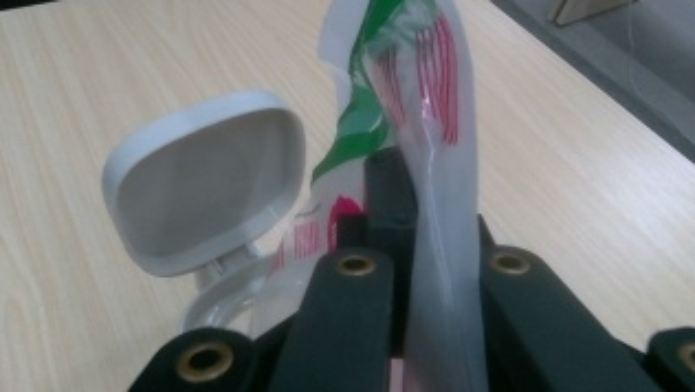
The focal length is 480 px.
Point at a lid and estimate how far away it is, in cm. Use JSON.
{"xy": [205, 179], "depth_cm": 17.1}
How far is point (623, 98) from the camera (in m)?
1.52
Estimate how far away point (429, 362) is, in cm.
7.2
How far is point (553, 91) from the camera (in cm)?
48.6
